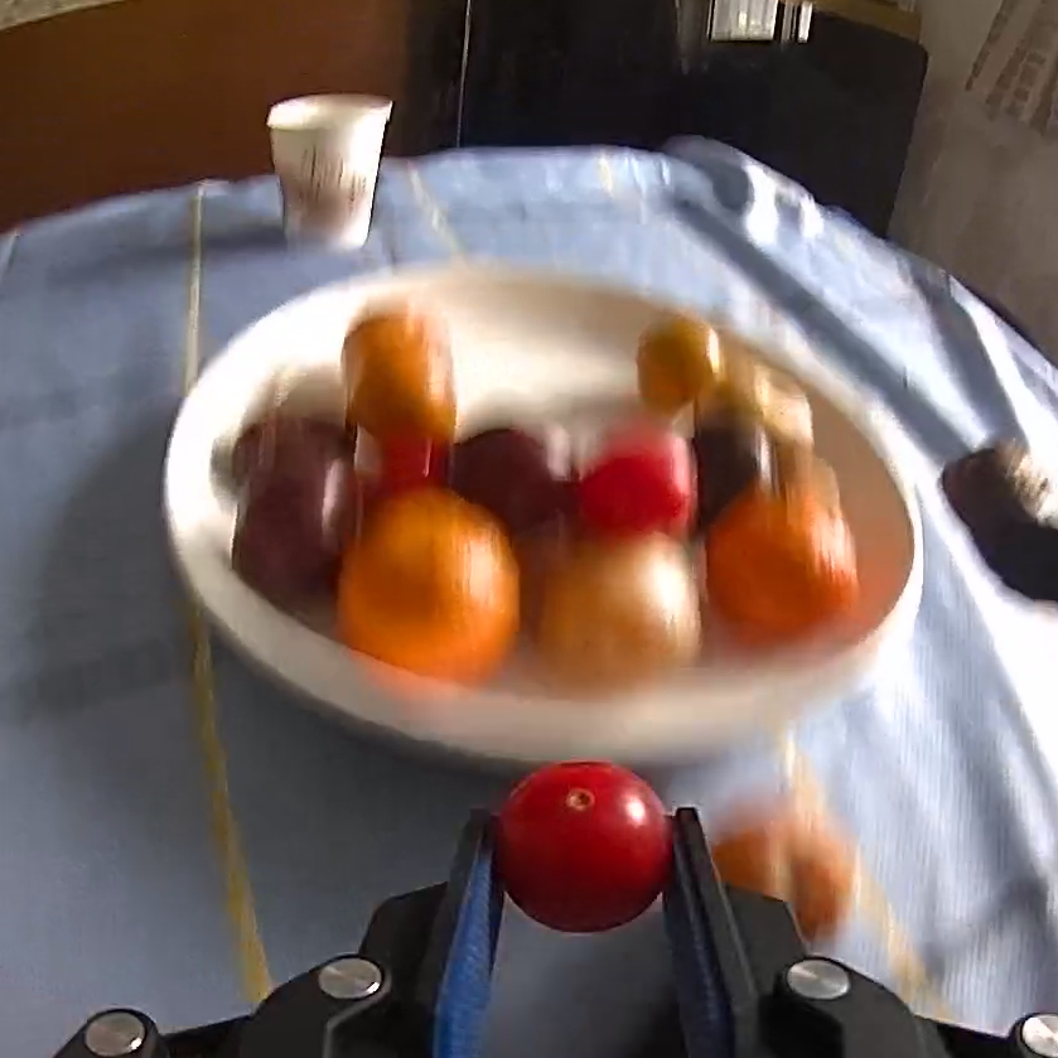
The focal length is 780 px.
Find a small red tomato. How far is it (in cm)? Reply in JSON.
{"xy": [580, 850], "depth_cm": 11.1}
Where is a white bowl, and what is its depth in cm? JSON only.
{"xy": [539, 344], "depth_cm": 32.8}
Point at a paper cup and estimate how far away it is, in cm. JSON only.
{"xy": [322, 145], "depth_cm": 35.1}
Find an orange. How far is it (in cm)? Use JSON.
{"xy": [426, 589], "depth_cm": 18.1}
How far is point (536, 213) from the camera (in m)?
0.477
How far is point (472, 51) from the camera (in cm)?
91.6
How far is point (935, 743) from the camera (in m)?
0.234
